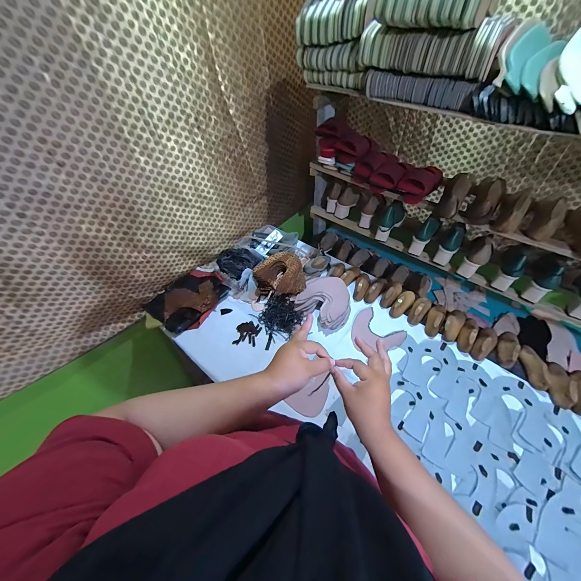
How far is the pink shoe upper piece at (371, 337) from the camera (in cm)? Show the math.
Edge pixels: (356, 315), (400, 345)
Physical span ≈ 18.0 cm
Span in the image = sqrt((400 - 356)^2 + (345 - 315)^2) = 53 px
Focal length ≈ 260 px
Depth = focal length * physical span / span in the image = 260 * 18.0 / 53 = 88.3 cm
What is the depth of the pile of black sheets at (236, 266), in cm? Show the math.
Edge pixels: (224, 274), (249, 249)
Physical span ≈ 13.7 cm
Span in the image = sqrt((249 - 224)^2 + (274 - 249)^2) = 35 px
Depth = focal length * physical span / span in the image = 260 * 13.7 / 35 = 101.8 cm
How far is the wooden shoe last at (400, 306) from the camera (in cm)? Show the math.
Edge pixels: (412, 291), (393, 317)
Physical span ≈ 11.6 cm
Span in the image = sqrt((412 - 393)^2 + (317 - 291)^2) = 32 px
Depth = focal length * physical span / span in the image = 260 * 11.6 / 32 = 94.2 cm
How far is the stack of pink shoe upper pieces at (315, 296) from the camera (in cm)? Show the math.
Edge pixels: (293, 305), (350, 305)
Physical span ≈ 20.5 cm
Span in the image = 350 - 293 = 57 px
Depth = focal length * physical span / span in the image = 260 * 20.5 / 57 = 93.5 cm
